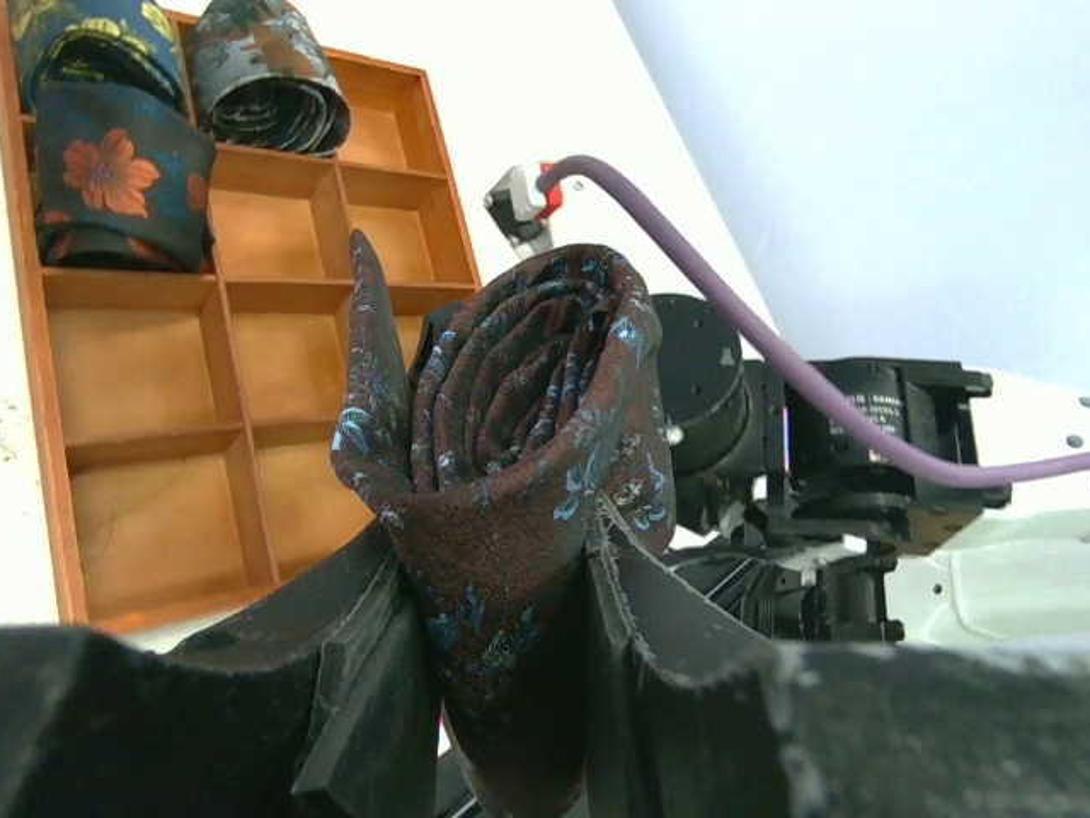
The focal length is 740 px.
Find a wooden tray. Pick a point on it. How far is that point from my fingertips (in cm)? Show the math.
Where the fingertips would meet: at (510, 502), depth ≈ 14.9 cm
Wooden tray: at (186, 365), depth ≈ 42.1 cm
Forward = object depth - fingertip depth = 42.1 - 14.9 = 27.2 cm
Right of the fingertips ≈ -19.5 cm
Down from the fingertips ≈ -4.7 cm
Straight-line distance = sqrt(forward^2 + right^2 + down^2) = sqrt(27.2^2 + (-19.5)^2 + (-4.7)^2) = 33.8 cm
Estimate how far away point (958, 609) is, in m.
0.459
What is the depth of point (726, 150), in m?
0.819
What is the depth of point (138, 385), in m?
0.402
